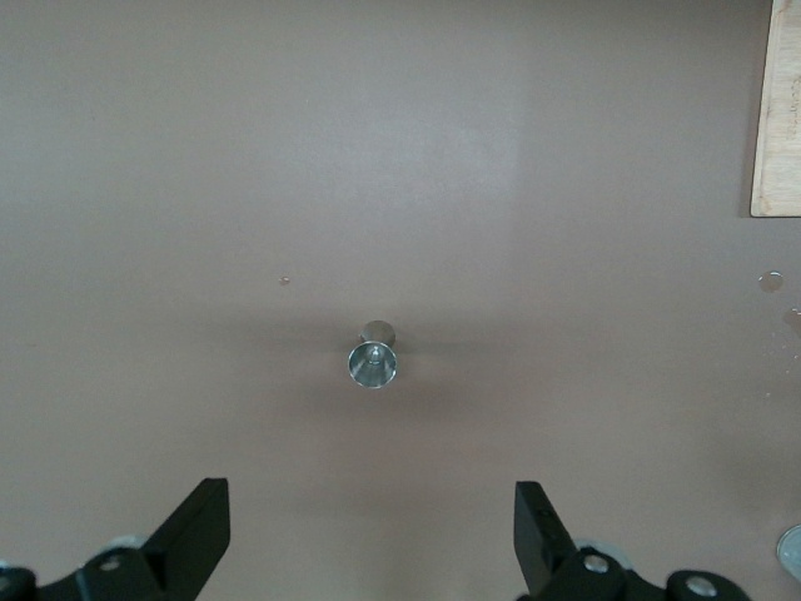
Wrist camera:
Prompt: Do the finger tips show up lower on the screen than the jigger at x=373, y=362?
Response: yes

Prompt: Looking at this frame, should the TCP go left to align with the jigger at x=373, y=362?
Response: yes

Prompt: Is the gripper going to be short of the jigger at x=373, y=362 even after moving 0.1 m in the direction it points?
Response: yes

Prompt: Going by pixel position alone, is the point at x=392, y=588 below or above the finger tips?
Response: below

